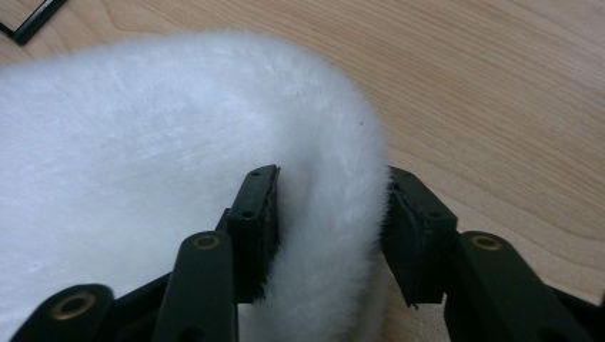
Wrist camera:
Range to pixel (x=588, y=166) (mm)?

118

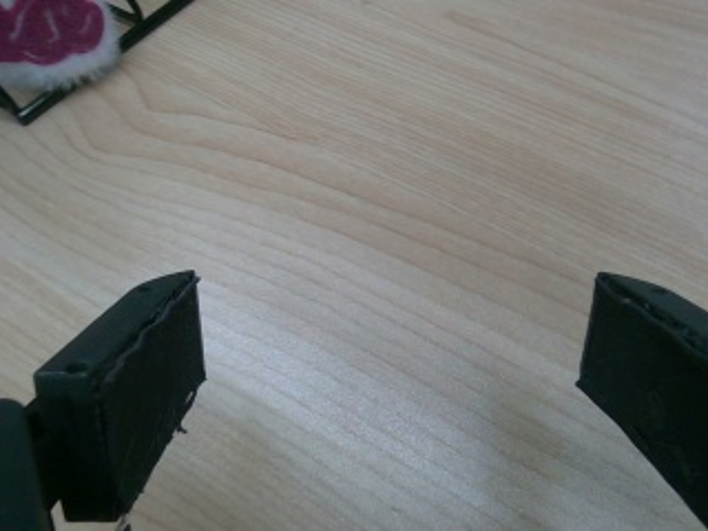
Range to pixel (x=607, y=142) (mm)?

165

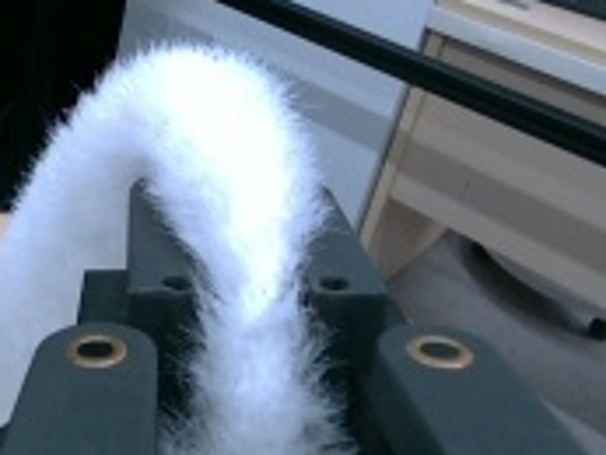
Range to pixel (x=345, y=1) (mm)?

1448

